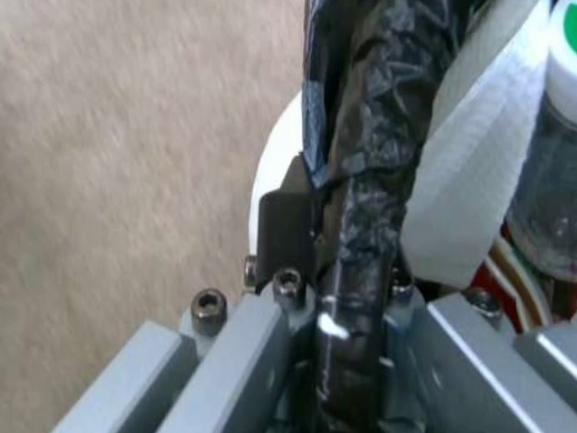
Question: Please report the distance between the lens and pixel (568, 193).
1) 23.2 cm 2) 37.6 cm 3) 14.3 cm 4) 60.9 cm
Answer: 3)

Question: Pixel (455, 202) or pixel (115, 54): which one is farther away from the camera?
1) pixel (455, 202) 2) pixel (115, 54)
Answer: 2)

Question: Which is the more faraway one, pixel (49, 282) or pixel (301, 213)?
1) pixel (49, 282) 2) pixel (301, 213)
Answer: 1)

Question: How far from the camera would you say pixel (27, 4) is?
1) 49.5 cm 2) 24.8 cm
Answer: 1)

Question: Pixel (481, 86): more than 20 cm from the lens or not?
1) Yes 2) No
Answer: 2)

Question: How far is pixel (115, 54) located from pixel (481, 86)?
1) 9.9 cm 2) 17.1 cm 3) 50.7 cm 4) 29.4 cm
Answer: 3)

Question: Tell me the distance between pixel (568, 193) and pixel (455, 202).
1) 8.8 cm 2) 4.7 cm
Answer: 2)

